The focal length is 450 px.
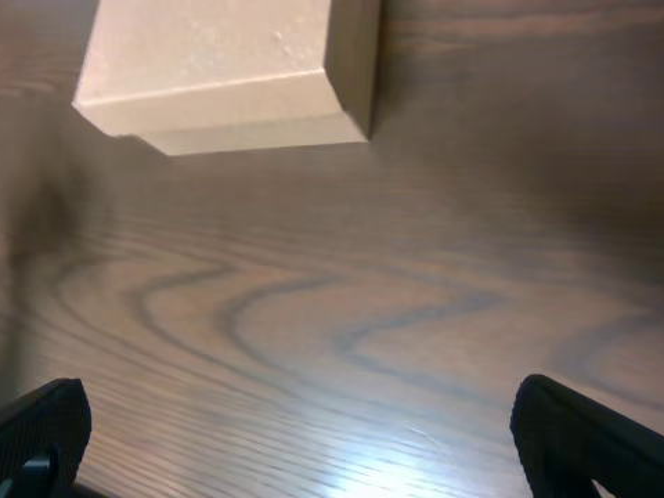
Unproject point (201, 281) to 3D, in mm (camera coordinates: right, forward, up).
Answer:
(-109, 366, -27)

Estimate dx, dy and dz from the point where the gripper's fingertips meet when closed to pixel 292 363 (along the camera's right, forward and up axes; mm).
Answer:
(-22, 231, -48)

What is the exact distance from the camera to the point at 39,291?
0.428 metres

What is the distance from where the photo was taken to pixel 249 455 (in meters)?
0.321

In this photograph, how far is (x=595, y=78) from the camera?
299 millimetres

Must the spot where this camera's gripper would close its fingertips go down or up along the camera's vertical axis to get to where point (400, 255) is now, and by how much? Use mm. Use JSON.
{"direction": "up", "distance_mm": 30}

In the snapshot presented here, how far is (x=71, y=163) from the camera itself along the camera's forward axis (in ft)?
1.478

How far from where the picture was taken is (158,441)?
13.72 inches

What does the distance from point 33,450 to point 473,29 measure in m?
0.359

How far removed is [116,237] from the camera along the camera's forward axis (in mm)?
408

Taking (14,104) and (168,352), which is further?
(14,104)

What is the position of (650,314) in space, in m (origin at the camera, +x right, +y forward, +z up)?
(0.177, 0.262, -0.037)

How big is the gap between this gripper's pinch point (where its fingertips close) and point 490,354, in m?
0.219

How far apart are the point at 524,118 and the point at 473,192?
0.060 metres

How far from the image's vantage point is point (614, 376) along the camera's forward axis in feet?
0.858

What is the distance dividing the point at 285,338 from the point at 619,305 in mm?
211

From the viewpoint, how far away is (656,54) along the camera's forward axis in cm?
29.0

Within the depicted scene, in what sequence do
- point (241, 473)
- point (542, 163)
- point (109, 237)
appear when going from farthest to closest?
1. point (109, 237)
2. point (241, 473)
3. point (542, 163)

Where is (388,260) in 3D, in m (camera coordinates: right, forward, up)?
(0.038, 0.318, -0.008)

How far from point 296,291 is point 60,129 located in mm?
343

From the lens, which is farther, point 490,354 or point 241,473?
point 241,473

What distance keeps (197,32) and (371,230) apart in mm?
177

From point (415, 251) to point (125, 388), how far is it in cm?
26.7

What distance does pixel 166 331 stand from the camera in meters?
0.367

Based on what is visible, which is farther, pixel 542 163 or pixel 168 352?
pixel 168 352

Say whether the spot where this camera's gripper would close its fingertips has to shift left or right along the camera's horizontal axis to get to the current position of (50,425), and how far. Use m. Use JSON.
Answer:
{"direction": "left", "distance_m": 0.045}

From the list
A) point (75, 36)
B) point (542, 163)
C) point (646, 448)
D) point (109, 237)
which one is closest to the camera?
point (646, 448)
